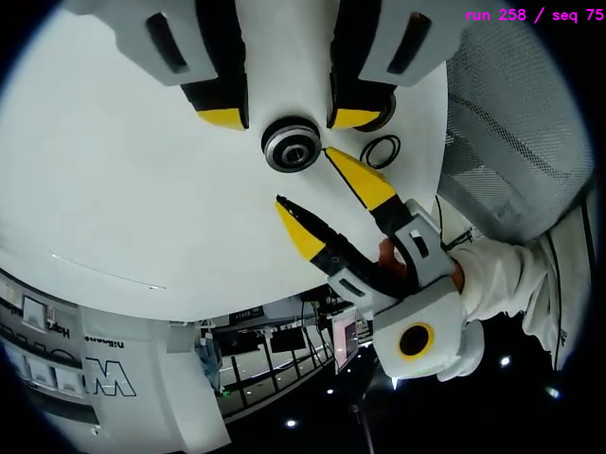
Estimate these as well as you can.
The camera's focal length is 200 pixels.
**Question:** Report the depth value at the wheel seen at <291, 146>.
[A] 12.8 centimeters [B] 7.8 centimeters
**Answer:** A

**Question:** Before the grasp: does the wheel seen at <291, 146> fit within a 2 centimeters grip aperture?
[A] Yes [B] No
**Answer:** B

